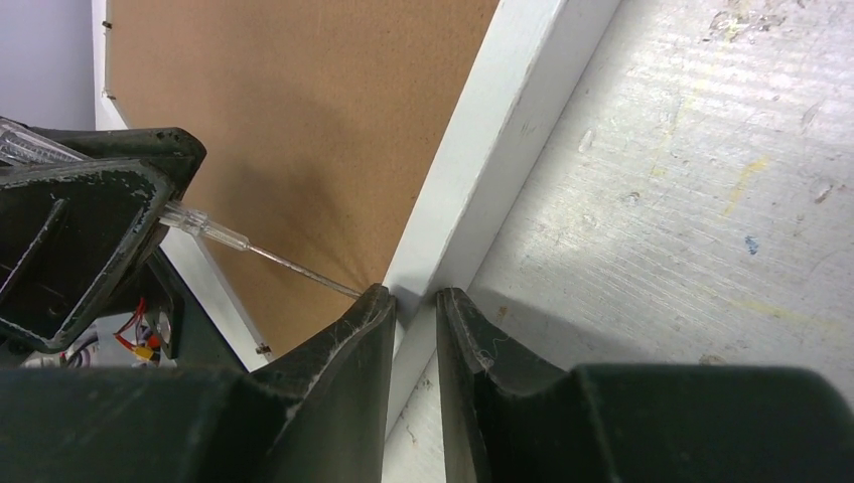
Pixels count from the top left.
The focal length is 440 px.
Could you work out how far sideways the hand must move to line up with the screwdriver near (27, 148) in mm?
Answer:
From here, 133 mm left.
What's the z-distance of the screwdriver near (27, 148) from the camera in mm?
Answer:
I'd say 148 mm.
